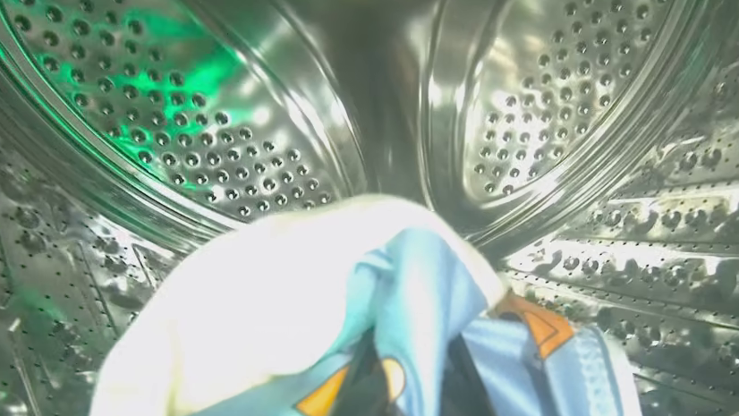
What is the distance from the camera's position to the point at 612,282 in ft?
0.955

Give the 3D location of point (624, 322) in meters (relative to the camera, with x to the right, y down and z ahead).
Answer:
(0.167, 0.075, 0.269)

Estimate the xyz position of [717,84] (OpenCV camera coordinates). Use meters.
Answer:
(0.224, -0.081, 0.262)

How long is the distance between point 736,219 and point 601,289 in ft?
0.312

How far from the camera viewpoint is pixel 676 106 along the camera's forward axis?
0.922 feet

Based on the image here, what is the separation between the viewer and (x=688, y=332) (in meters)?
0.233

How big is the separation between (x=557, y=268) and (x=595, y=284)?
3.2 cm

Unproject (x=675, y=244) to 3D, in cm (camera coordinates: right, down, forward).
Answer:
(19.7, 2.3, 26.2)

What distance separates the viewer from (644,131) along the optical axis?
0.295m

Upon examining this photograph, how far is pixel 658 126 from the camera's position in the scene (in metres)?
0.290

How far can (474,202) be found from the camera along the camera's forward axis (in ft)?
1.137

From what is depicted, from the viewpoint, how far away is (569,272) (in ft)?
1.047

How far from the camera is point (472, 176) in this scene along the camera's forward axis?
0.339 m

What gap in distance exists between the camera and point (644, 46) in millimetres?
281
